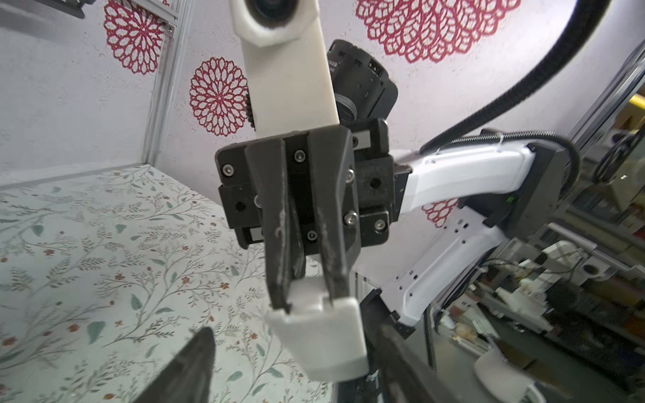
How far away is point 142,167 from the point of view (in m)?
0.685

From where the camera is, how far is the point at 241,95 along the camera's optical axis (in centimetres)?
68.5

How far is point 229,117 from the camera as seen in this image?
0.704 metres

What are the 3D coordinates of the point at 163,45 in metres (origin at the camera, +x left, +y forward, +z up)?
(0.459, 0.643, 0.422)

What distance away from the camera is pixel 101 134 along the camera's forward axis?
58.0 centimetres

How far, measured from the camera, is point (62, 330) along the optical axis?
0.278 meters

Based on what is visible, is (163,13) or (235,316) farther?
(163,13)

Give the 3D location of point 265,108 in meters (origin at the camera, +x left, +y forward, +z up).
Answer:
(0.030, 0.120, 0.045)

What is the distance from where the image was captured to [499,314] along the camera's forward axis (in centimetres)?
112.7

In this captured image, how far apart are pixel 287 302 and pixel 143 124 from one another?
2.838ft

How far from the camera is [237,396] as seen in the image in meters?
0.069

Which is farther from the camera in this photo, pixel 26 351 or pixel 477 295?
pixel 477 295

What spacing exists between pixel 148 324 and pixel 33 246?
0.232 metres

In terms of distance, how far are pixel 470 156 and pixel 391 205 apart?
0.194 meters

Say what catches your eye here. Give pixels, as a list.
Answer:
- small white cover plate (318,341)

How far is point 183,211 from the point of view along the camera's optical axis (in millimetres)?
606

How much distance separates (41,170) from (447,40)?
972 millimetres

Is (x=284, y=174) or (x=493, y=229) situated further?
(x=493, y=229)
